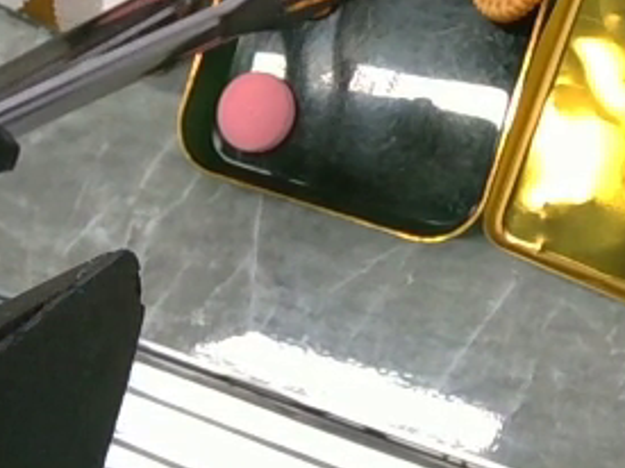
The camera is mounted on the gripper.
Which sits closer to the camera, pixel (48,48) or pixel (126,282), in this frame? pixel (126,282)
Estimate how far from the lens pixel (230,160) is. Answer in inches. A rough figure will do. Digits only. 20
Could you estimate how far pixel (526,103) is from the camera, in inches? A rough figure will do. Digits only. 17
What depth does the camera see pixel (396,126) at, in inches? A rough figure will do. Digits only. 18
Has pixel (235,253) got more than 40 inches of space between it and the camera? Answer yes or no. no
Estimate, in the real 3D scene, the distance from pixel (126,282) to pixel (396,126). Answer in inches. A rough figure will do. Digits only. 13
